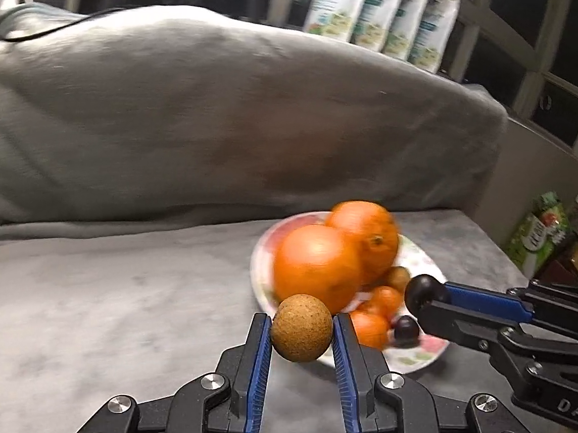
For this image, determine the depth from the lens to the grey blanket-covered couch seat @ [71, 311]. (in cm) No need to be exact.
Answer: 19
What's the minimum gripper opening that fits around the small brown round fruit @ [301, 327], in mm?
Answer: 23
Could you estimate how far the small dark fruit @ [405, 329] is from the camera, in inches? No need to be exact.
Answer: 9
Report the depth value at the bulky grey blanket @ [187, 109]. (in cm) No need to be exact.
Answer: 22
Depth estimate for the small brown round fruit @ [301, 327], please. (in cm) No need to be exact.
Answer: 11
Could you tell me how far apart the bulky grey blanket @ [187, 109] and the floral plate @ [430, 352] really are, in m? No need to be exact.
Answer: 0.26
